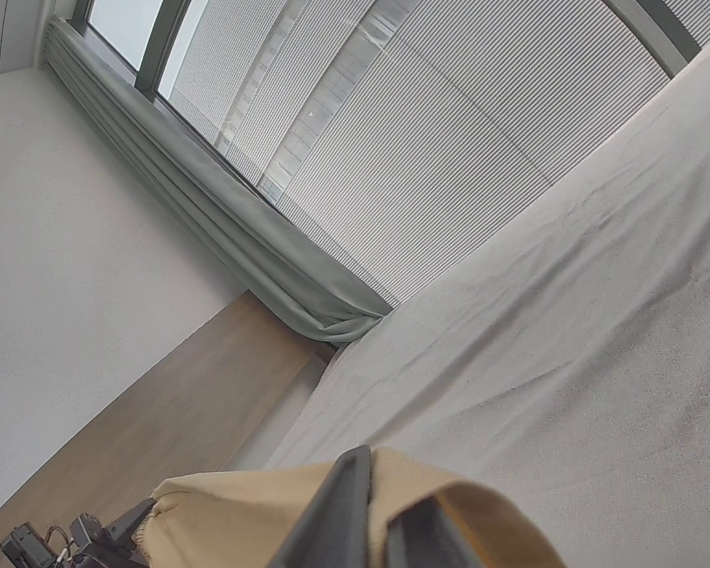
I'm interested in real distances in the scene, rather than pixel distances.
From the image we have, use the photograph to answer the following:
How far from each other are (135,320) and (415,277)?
3.481 ft

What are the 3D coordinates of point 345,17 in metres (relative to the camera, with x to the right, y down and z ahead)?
(-0.041, -0.901, 0.952)

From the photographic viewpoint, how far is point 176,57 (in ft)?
4.213

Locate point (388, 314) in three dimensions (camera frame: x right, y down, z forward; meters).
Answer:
(0.126, 0.119, 1.285)

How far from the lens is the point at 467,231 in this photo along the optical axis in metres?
1.129

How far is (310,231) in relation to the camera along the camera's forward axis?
1.408 meters

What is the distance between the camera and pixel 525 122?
2.933 ft

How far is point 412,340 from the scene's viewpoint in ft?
2.716

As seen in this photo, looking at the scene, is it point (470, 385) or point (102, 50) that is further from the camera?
point (102, 50)

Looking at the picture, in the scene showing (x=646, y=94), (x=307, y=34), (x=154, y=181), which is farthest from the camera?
(x=154, y=181)

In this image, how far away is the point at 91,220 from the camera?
1.188 m

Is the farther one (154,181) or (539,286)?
(154,181)

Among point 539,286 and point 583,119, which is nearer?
point 539,286

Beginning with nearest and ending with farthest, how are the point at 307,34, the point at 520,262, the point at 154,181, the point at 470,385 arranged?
the point at 470,385 < the point at 520,262 < the point at 307,34 < the point at 154,181

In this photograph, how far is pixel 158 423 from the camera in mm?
920

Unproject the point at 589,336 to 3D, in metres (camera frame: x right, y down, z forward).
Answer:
(0.258, 0.059, 0.320)

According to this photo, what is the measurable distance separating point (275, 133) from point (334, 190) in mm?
343

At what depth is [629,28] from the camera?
0.620 meters

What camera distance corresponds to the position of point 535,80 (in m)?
0.824

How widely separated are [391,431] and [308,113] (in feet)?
3.656

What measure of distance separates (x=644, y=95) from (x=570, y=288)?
2.730ft

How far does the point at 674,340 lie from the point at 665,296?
62mm

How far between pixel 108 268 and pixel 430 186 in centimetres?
124.7
